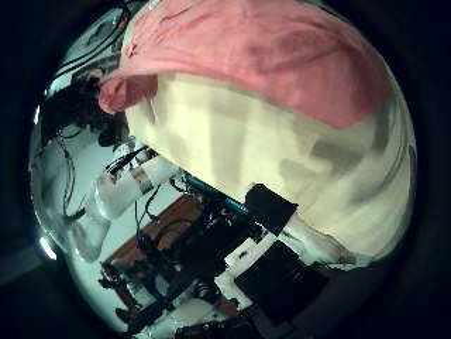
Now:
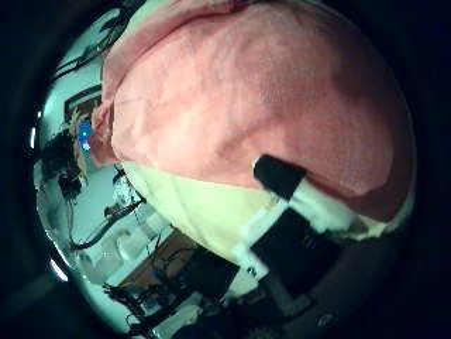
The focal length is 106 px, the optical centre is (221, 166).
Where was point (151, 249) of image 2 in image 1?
[145, 223]
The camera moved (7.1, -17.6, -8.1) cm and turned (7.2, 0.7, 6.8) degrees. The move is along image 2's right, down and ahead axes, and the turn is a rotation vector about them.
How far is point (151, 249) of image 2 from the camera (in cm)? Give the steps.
Same point in image 1: (145, 223)
Lens distortion: too large to triangulate
Estimated depth ≈ 113.8 cm
